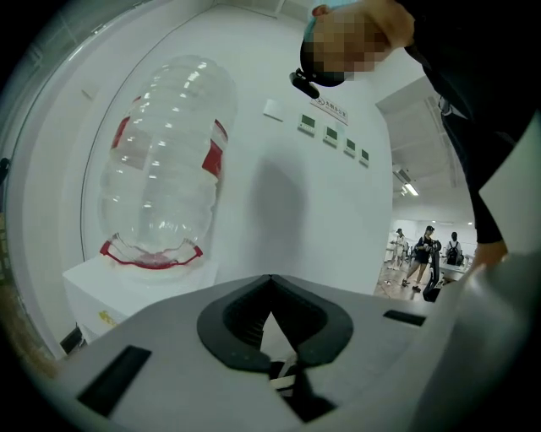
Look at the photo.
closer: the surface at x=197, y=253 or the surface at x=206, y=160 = The surface at x=206, y=160
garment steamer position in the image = Can't see any garment steamer
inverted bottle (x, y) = x=165, y=160
